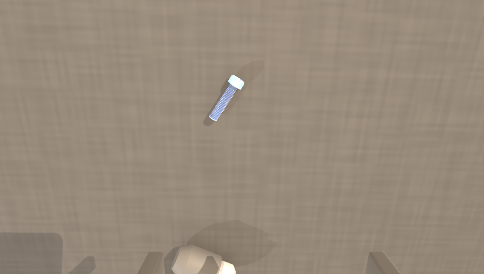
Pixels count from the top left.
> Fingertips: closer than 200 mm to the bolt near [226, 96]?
yes
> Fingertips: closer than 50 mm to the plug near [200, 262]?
no
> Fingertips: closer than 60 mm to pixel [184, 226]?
no
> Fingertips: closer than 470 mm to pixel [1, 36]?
yes
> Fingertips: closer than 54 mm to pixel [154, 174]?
no
